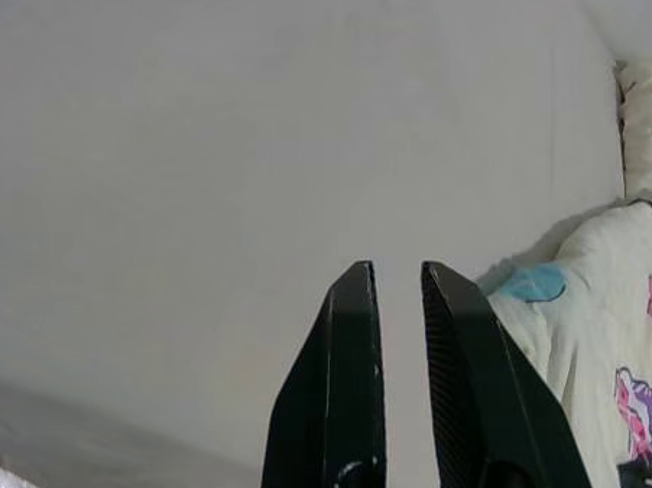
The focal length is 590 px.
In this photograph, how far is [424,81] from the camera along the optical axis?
533mm

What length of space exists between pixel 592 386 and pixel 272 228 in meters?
0.294

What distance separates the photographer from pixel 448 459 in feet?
0.281

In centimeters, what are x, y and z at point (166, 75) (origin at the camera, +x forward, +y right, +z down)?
(35.2, -9.7, -10.3)

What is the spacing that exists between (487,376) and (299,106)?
0.364 m

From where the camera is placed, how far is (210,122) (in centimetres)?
36.5

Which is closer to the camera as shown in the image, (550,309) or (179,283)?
(179,283)

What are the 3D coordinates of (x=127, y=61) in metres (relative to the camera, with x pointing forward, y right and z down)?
(0.336, -0.115, -0.107)

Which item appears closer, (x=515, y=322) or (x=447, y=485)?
(x=447, y=485)

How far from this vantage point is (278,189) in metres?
0.386

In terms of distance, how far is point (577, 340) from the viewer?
474 mm

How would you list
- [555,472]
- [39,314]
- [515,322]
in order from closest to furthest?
[555,472] < [39,314] < [515,322]

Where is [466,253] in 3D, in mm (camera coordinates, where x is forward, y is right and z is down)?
(505, 123, 7)

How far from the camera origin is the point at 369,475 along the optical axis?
6.8cm

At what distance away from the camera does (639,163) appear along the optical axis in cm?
93.7

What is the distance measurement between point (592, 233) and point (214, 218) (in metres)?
0.475

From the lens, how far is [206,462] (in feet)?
1.049

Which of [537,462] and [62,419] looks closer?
[537,462]

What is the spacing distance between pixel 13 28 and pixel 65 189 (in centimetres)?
8.9

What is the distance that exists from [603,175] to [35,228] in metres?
0.768

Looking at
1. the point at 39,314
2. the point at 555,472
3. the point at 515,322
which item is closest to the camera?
the point at 555,472

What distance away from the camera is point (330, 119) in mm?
436

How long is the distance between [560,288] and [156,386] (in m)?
0.356
